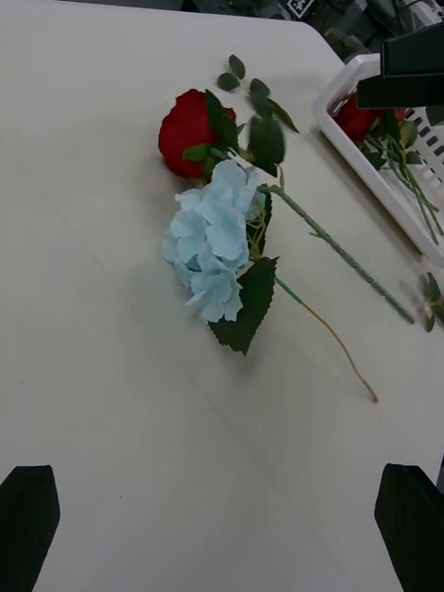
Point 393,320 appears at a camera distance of 51.0 centimeters.
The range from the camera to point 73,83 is 38.7 centimeters.
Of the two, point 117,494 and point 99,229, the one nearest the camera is point 117,494.
